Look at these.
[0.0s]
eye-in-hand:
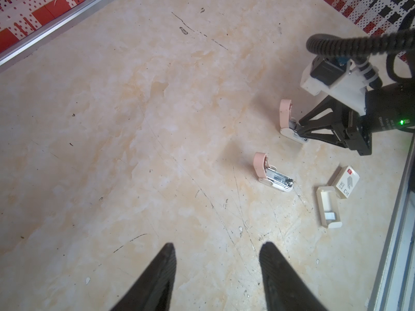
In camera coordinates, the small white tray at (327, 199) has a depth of 12.3 inches.
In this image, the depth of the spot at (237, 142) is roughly 12.9 inches.
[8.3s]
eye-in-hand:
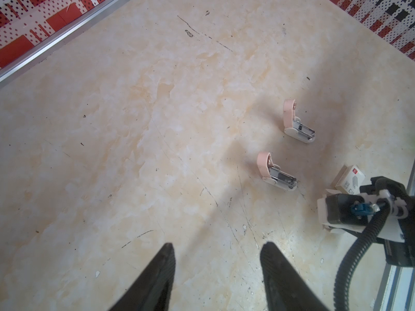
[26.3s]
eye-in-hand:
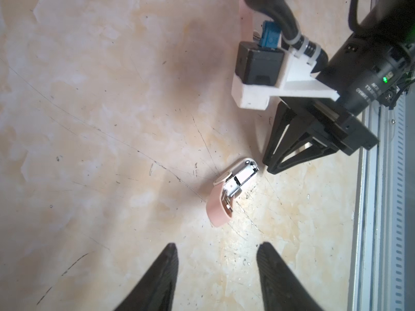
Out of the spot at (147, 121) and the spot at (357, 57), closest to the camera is the spot at (357, 57).
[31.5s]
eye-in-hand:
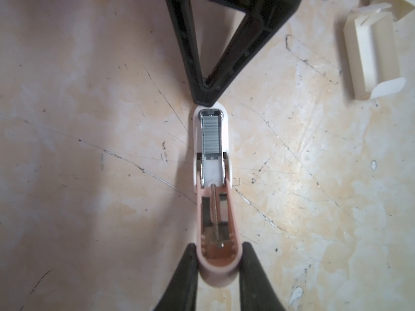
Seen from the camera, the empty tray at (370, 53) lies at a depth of 5.6 inches.
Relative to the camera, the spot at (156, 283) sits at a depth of 6.0 inches.
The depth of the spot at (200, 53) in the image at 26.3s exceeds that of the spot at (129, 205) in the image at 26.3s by 1.9 inches.
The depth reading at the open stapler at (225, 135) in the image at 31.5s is 5.7 inches.
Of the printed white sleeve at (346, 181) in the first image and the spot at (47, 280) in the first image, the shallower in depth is the spot at (47, 280) in the first image.
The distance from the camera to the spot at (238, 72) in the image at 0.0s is 14.6 inches.
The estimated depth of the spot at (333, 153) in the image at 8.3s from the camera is 13.5 inches.
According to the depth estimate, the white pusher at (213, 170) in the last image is 5.0 inches from the camera.
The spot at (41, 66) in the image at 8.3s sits 13.2 inches from the camera.
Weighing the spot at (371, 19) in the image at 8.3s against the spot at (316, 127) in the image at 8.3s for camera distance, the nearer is the spot at (316, 127) in the image at 8.3s.
